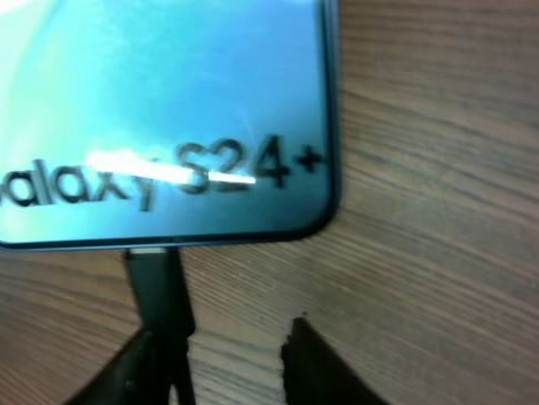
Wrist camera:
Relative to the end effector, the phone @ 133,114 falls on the left.
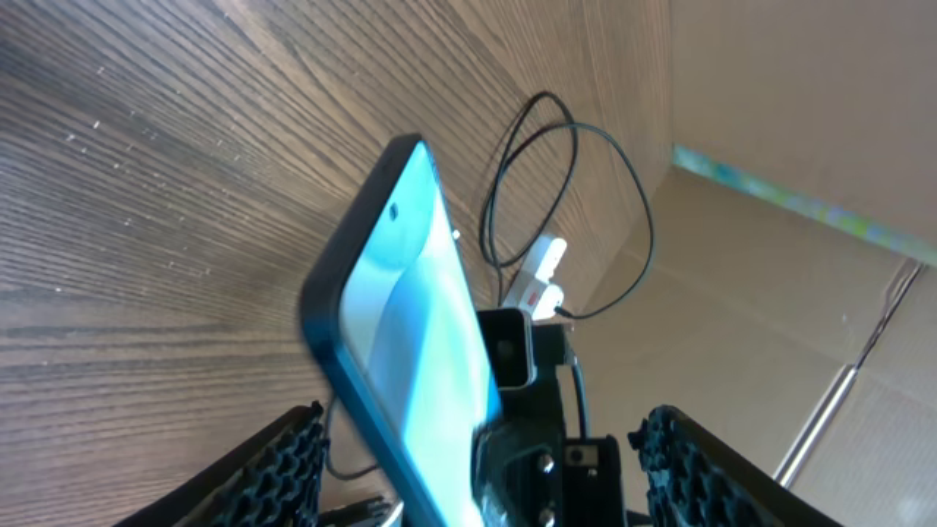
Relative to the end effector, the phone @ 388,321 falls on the left.
